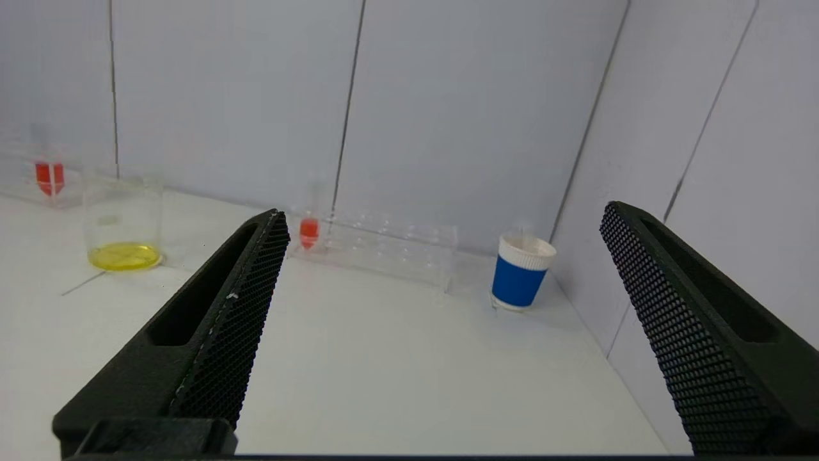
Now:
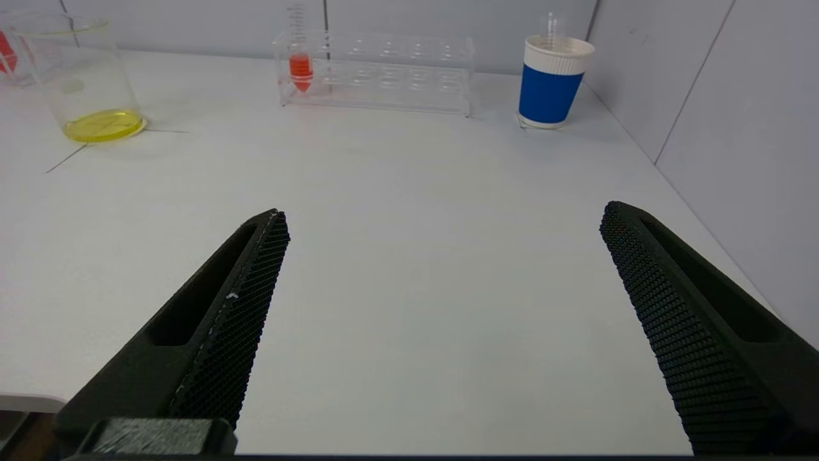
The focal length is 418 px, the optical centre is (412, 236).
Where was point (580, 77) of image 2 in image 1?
[543, 272]
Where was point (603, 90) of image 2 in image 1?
[566, 282]
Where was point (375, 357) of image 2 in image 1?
out of view
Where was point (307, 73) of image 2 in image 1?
[314, 235]
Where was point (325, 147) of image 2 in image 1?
[319, 303]
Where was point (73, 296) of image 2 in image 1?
hidden
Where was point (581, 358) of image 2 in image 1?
out of view
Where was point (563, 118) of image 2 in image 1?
[529, 303]
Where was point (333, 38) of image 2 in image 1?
[340, 210]
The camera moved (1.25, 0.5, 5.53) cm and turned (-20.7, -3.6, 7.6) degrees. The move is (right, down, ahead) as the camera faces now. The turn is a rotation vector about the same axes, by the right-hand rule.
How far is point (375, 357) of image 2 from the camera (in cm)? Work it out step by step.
Match in image 1: out of view, so can't triangulate
Depth: about 24.6 cm
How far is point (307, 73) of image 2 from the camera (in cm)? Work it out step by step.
Match in image 1: (314, 235)
Lens distortion: small
Corrected for the turn = (314, 235) rotated by (20.7, 3.6, -7.6) degrees = (327, 91)
Shift in x = 327 - 307 = 20 px
Pixels from centre = 327 - 412 = -85 px
Depth = (focal length * move right - pixels from centre * move ahead) / shift = (418 * 1.25 - (-85) * 5.53) / 20 = (522.5 - (-470.05)) / 20 = 992.55 / 20 = 49.6 cm
